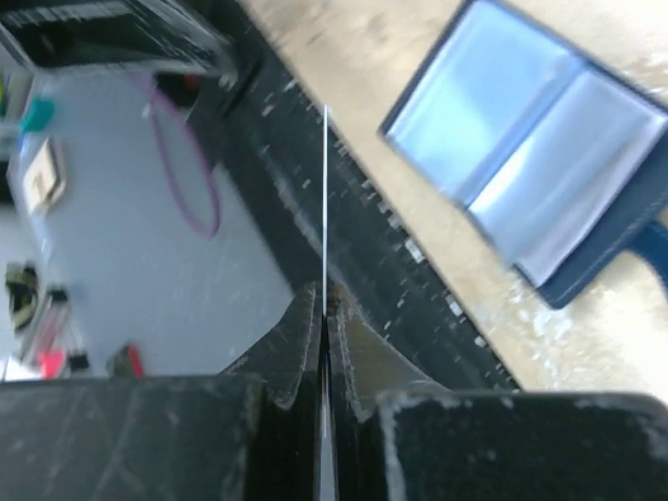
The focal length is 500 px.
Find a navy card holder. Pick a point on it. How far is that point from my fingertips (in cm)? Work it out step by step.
Where the fingertips would meet: pixel (326, 291), depth ≈ 14.9 cm
Navy card holder: pixel (562, 159), depth ≈ 24.0 cm
Ahead = object depth - fingertip depth = 24.0 - 14.9 = 9.1 cm
Right of the fingertips ≈ 11.3 cm
Down from the fingertips ≈ -5.3 cm
Distance = √(ahead² + right² + down²) = √(9.1² + 11.3² + (-5.3)²) = 15.4 cm
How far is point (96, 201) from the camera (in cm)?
63.2
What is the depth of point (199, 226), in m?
0.475
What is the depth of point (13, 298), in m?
2.311
